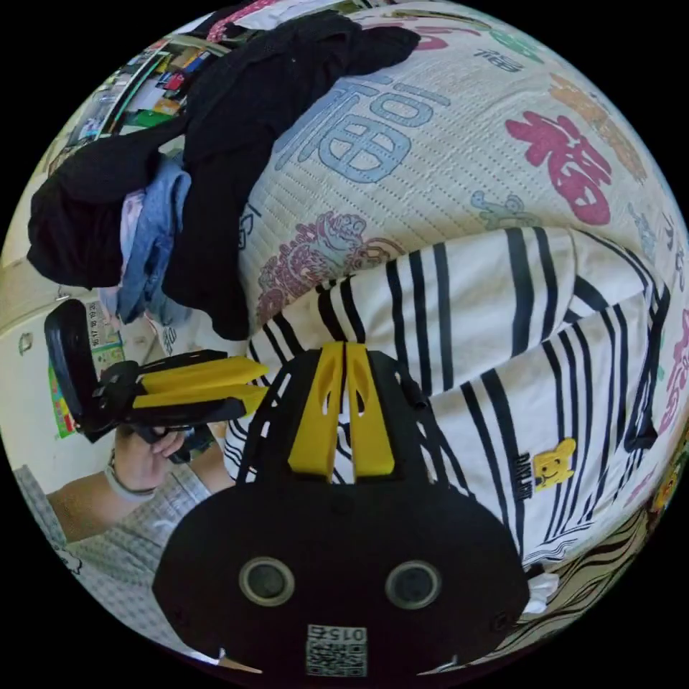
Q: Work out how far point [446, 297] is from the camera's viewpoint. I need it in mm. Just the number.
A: 97
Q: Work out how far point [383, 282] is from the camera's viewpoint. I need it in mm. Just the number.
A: 109
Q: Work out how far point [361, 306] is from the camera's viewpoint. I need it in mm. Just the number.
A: 120
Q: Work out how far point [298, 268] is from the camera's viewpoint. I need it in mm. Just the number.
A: 147
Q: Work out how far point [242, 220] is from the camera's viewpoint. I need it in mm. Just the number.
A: 161
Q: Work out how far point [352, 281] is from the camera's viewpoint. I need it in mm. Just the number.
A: 118
